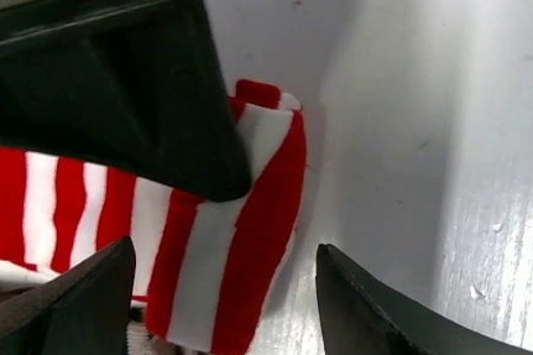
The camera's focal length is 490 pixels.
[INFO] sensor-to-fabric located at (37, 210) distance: 202 millimeters
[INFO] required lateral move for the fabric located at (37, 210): left
